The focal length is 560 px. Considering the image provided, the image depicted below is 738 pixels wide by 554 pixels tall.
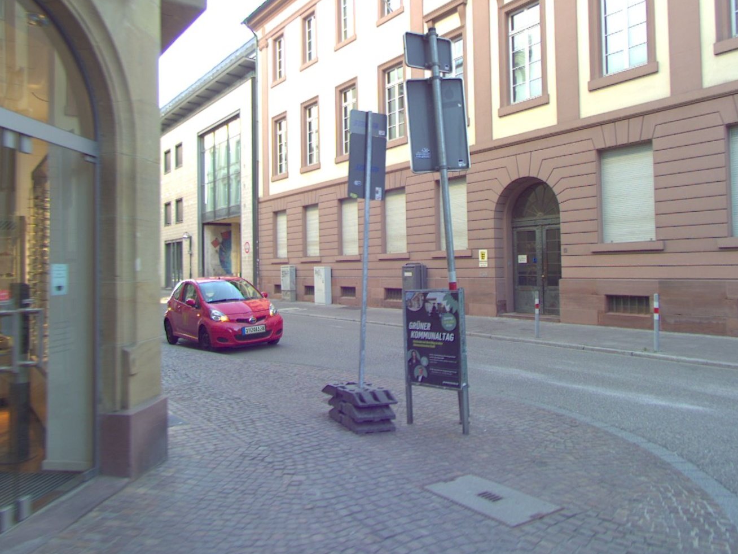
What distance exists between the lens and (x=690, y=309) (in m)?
12.1

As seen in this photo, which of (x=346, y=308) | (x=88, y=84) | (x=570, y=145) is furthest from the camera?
(x=346, y=308)

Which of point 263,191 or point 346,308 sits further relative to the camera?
point 263,191

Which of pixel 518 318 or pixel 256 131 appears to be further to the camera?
pixel 256 131

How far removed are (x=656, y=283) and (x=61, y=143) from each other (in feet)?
40.3

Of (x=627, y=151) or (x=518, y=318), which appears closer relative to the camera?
(x=627, y=151)

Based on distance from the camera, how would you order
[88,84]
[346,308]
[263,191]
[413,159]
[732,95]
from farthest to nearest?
[263,191] → [346,308] → [732,95] → [413,159] → [88,84]

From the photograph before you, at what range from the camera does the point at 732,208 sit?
11.5m

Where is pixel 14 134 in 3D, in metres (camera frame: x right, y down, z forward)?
(-2.03, -0.78, 3.06)

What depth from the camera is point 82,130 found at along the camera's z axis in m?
3.85

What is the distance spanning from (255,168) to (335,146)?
24.5 ft

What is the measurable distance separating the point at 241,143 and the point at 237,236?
24.5ft

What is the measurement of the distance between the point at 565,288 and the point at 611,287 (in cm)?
122

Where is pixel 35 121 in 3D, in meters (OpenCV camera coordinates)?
(-1.98, -0.89, 3.17)

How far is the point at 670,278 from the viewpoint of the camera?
40.6 ft

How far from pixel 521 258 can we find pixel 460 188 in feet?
9.20

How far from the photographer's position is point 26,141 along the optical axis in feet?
10.3

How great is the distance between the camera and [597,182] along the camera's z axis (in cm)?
1357

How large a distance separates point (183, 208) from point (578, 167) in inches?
1111

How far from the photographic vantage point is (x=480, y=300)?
1642 centimetres

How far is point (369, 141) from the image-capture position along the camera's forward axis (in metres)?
5.60

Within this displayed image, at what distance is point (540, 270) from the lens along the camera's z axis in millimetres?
15687

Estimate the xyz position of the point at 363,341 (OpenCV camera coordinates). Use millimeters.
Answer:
(-137, 1257, 11467)
